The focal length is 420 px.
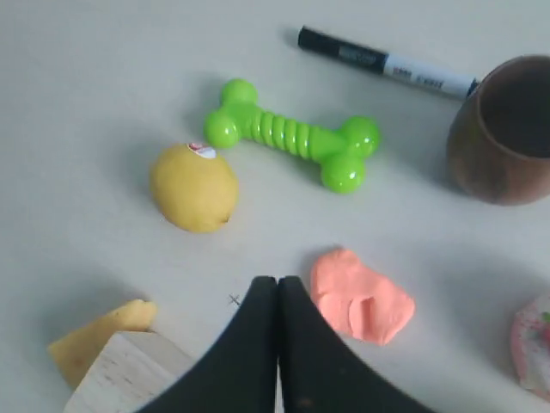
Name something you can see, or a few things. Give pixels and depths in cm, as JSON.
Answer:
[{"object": "lemon", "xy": [193, 188], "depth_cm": 29.0}, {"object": "marker", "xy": [387, 62], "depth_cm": 32.3}, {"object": "little sticker", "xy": [203, 151], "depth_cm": 30.1}]

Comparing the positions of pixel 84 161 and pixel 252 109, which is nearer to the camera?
pixel 252 109

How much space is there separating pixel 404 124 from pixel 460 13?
3.94 inches

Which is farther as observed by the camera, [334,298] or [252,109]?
[252,109]

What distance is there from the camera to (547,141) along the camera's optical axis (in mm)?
261

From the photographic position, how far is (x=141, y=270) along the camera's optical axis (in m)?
0.33

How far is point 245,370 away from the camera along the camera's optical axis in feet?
0.24

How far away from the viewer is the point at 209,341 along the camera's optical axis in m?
0.31

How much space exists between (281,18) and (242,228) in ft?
0.61

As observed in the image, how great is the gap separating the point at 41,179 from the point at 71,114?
64 mm

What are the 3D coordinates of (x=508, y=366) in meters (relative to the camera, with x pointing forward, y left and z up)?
(0.264, -0.145, -0.108)

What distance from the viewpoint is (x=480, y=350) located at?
0.27 meters

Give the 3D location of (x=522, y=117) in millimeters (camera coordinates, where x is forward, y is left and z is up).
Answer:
(264, -154, 45)

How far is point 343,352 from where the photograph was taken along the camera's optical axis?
0.08 metres

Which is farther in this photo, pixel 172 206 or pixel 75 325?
pixel 75 325

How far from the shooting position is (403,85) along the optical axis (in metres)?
0.33

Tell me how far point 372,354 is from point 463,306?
67mm

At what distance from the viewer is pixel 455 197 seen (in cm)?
29.6
